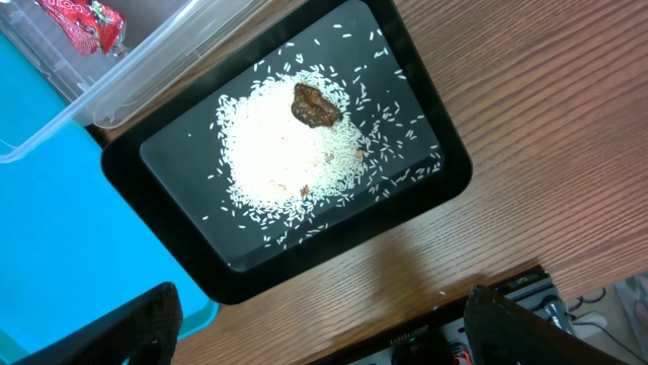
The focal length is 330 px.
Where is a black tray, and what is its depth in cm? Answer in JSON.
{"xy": [158, 162], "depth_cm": 31.7}
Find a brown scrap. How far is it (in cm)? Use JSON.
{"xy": [314, 110], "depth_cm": 28.5}
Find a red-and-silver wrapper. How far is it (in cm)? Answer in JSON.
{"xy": [93, 24], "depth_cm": 22.9}
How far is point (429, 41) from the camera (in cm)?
26.7
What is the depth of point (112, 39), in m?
0.234
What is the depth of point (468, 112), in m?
0.284
